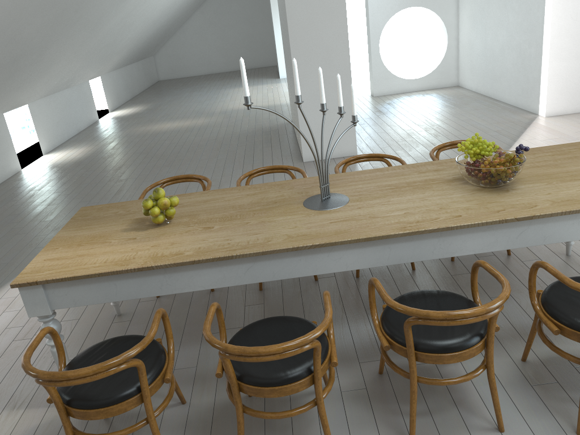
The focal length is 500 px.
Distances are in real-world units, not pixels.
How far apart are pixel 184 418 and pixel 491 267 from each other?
165 centimetres

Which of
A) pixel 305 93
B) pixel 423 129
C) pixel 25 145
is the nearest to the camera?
pixel 305 93

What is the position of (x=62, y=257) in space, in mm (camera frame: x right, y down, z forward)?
(-1174, 283, 2586)

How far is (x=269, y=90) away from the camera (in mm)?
12875

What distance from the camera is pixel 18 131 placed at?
67.6 feet

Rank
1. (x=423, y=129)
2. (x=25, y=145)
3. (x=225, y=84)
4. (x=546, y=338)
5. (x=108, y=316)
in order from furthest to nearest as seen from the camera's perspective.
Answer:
(x=25, y=145)
(x=225, y=84)
(x=423, y=129)
(x=108, y=316)
(x=546, y=338)

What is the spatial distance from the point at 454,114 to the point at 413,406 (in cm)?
654

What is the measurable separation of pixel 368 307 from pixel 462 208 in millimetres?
1013

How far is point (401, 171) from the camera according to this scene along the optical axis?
3197 mm

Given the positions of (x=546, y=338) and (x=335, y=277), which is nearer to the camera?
(x=546, y=338)

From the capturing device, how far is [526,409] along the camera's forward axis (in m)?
2.32

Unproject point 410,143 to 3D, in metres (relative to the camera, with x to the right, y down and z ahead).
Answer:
(1.62, -0.79, 6.71)

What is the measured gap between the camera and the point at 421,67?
13410 mm

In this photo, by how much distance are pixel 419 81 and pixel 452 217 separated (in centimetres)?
833

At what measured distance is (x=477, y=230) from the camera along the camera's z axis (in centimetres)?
244

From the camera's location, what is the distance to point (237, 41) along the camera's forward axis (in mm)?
18294

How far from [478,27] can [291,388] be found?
8.60 meters

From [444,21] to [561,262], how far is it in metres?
7.56

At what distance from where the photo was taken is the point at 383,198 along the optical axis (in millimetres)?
2809

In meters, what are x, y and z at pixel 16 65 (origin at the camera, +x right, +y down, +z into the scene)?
(-3.47, -1.73, 6.38)

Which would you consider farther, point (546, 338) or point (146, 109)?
point (146, 109)

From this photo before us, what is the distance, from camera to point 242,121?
31.1 feet

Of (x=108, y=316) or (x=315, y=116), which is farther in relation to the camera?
(x=315, y=116)
